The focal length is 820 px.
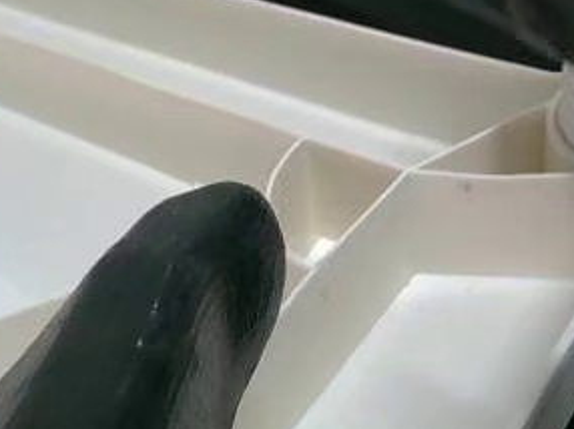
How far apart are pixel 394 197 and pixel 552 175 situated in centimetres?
3.7

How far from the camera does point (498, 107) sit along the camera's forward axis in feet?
0.726

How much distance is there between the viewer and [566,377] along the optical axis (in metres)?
0.154

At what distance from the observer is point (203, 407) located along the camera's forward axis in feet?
0.243

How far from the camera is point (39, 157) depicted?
0.877 feet

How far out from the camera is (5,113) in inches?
11.55

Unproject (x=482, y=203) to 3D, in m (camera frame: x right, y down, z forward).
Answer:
(0.046, -0.003, 0.189)

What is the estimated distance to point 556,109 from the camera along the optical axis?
190mm

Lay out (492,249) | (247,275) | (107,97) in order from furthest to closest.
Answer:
(107,97)
(492,249)
(247,275)

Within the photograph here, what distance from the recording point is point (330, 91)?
0.851 ft

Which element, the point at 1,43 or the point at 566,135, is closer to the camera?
the point at 566,135

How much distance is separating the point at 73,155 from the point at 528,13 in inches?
6.11

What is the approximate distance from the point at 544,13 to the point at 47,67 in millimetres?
173

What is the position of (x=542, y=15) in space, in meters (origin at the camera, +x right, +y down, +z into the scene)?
(0.053, -0.041, 0.162)

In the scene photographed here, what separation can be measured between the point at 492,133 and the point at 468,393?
6.8cm

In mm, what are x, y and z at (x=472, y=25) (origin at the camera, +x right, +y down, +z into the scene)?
(68, -69, 289)

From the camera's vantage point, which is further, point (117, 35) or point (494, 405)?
point (117, 35)

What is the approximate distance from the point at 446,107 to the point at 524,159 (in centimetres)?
3.5

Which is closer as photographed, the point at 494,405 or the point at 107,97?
the point at 494,405

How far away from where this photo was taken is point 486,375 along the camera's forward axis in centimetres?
17.3

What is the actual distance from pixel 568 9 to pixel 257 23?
0.428 ft

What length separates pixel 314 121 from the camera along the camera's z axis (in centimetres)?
26.1

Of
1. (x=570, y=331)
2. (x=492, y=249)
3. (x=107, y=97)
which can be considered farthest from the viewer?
(x=107, y=97)
